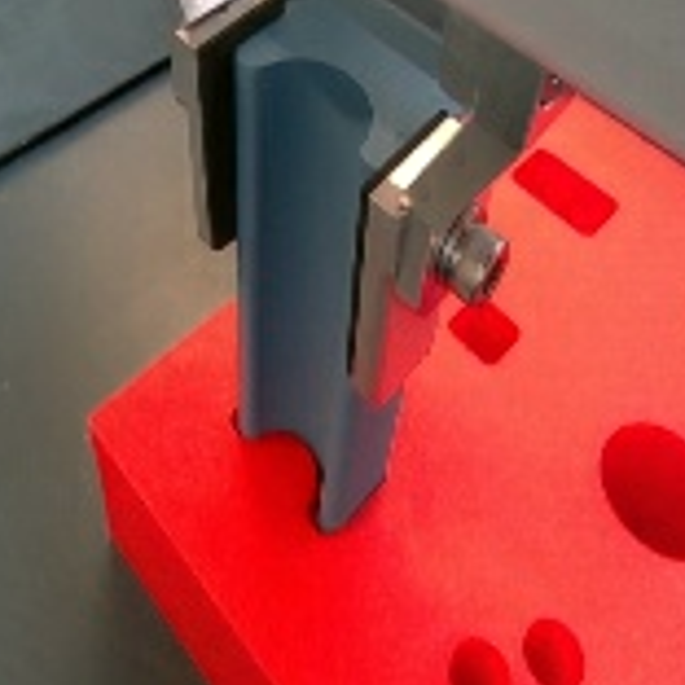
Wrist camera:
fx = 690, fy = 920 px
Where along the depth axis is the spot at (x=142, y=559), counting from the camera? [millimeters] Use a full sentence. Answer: The distance between the lens and the spot at (x=142, y=559) is 209mm.
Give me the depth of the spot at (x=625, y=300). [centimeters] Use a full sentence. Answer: Along the camera's viewing axis, the spot at (x=625, y=300) is 24.3cm out.
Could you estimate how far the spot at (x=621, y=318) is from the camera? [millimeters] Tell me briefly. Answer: From the lens, the spot at (x=621, y=318) is about 238mm away.
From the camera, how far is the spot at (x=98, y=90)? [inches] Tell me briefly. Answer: The spot at (x=98, y=90) is at a depth of 13.6in.
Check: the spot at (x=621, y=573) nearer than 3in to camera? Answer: No.
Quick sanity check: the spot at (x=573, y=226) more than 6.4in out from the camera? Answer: Yes.
